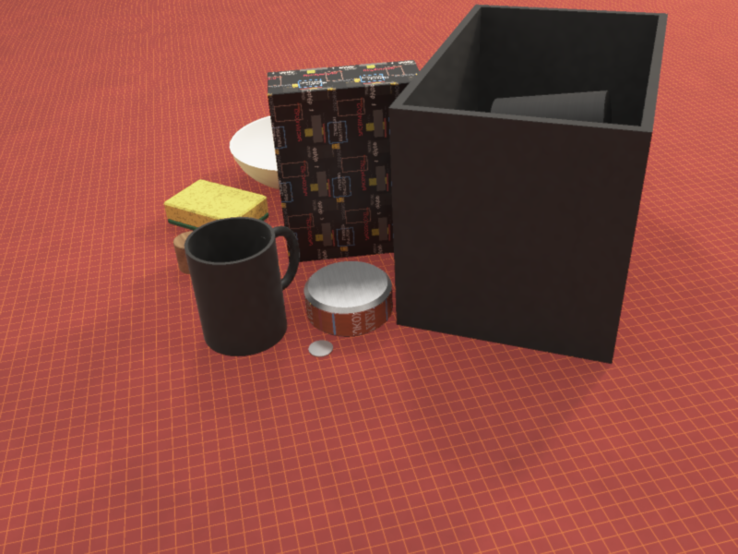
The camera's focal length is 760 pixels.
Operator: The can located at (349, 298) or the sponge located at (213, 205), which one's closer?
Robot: The can
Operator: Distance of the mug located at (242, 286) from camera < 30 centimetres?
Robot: No
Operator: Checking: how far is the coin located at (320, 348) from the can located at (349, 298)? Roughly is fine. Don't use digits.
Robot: Five centimetres
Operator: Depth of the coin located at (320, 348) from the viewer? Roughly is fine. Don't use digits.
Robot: Seventy-one centimetres
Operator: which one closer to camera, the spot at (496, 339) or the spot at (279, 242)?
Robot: The spot at (496, 339)
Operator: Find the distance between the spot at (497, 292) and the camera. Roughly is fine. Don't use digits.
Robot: Sixty-seven centimetres
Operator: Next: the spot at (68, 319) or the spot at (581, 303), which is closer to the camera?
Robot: The spot at (581, 303)
